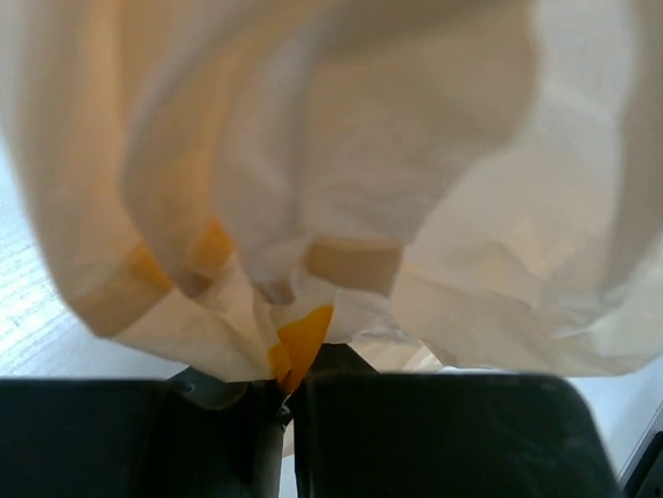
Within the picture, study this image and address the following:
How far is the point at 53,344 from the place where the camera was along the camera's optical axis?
17.6 cm

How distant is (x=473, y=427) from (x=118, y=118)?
0.215 metres

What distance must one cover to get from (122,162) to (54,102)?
0.038 m

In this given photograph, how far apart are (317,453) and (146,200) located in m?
0.186

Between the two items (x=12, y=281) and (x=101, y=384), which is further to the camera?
(x=12, y=281)

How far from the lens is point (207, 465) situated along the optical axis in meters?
0.055

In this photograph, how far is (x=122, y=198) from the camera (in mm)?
201

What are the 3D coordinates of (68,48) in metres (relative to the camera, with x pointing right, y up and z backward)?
(-0.118, 0.090, -0.198)

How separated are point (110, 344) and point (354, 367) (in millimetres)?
142

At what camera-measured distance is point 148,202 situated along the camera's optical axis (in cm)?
20.2

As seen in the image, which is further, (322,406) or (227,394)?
(227,394)

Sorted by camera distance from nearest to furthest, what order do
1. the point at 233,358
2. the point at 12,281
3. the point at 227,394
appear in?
1. the point at 227,394
2. the point at 233,358
3. the point at 12,281

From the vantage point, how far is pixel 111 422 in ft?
0.114

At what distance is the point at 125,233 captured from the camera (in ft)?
0.649

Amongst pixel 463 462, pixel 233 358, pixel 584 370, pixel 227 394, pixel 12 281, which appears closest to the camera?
pixel 463 462

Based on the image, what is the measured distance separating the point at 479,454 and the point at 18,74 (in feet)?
0.756

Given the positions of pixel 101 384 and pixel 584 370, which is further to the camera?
pixel 584 370

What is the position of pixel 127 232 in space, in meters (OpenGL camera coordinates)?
(-0.091, 0.007, -0.198)

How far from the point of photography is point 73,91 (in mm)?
198

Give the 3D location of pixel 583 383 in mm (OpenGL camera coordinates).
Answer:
(179, -95, -328)

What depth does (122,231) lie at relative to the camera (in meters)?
0.198

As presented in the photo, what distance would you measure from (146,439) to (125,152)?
19.0 centimetres

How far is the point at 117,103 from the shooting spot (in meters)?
0.204
